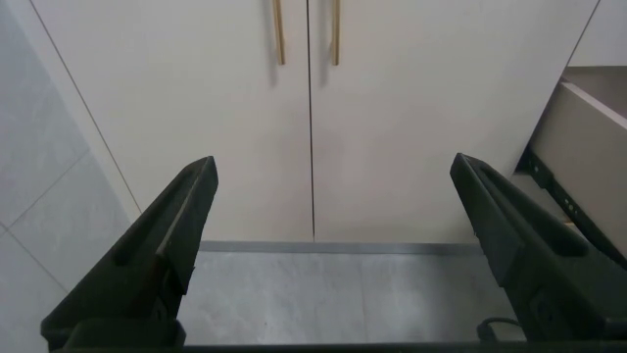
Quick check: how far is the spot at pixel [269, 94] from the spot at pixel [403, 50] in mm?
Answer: Approximately 232 mm.
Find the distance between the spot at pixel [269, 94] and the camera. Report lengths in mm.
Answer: Approximately 559 mm.
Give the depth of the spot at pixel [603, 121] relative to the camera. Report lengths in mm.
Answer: Approximately 461 mm.
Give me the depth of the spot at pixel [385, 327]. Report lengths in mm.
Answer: Approximately 771 mm.
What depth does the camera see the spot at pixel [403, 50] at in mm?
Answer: Approximately 501 mm.
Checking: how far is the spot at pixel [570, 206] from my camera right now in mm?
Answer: Approximately 526 mm.
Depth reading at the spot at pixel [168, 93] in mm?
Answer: Approximately 564 mm.
